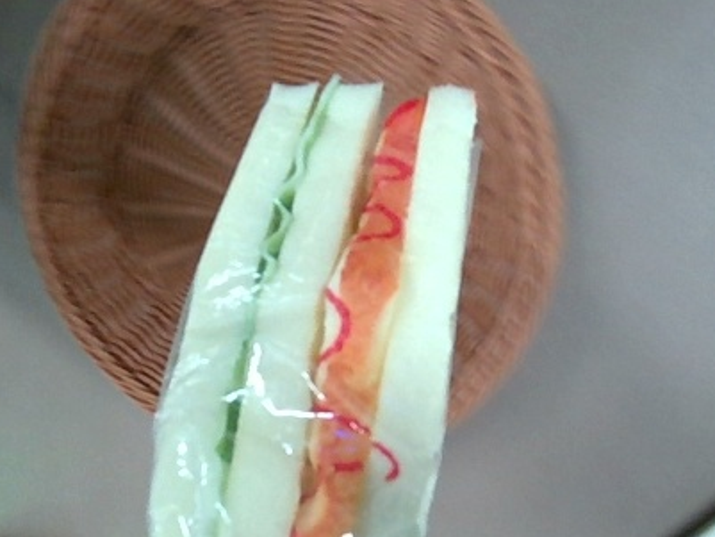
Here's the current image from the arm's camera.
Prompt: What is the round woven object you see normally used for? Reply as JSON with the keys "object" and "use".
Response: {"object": "wicker basket", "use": "holding or carrying items"}

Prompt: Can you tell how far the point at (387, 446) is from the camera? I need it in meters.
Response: 0.117

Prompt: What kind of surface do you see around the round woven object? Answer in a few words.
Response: A plain grey surface

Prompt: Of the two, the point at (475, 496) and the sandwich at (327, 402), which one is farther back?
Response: point at (475, 496)

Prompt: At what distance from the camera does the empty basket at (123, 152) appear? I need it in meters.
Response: 0.418

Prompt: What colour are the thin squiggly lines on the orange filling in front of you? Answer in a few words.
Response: Red or pinkish red

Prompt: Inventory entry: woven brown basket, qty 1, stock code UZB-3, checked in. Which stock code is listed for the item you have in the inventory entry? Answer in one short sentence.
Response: The stock code listed is UZB-3.

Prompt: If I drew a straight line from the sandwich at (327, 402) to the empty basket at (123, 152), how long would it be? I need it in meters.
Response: 0.339

